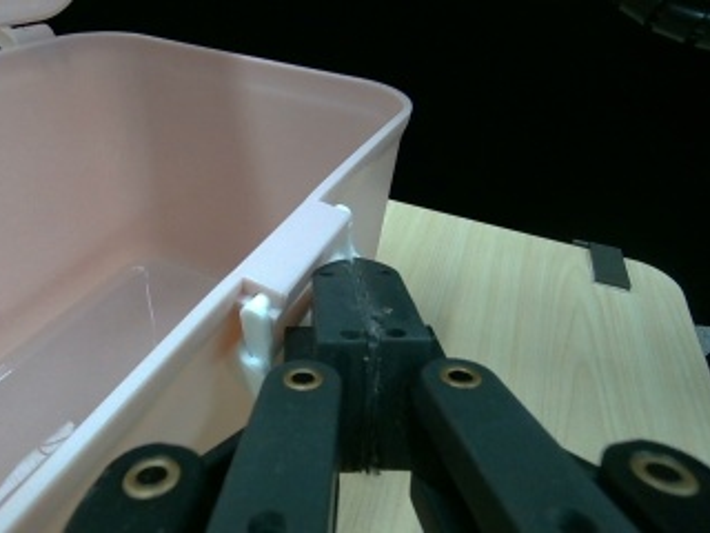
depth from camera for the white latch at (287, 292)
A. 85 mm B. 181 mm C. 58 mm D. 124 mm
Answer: A.
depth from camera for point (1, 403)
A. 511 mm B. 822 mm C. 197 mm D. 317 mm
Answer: C.
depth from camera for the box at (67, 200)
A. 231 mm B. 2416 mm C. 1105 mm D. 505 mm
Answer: A.
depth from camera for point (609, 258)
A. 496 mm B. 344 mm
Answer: B.
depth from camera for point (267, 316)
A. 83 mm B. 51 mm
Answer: A.
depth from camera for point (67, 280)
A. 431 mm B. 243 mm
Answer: B.
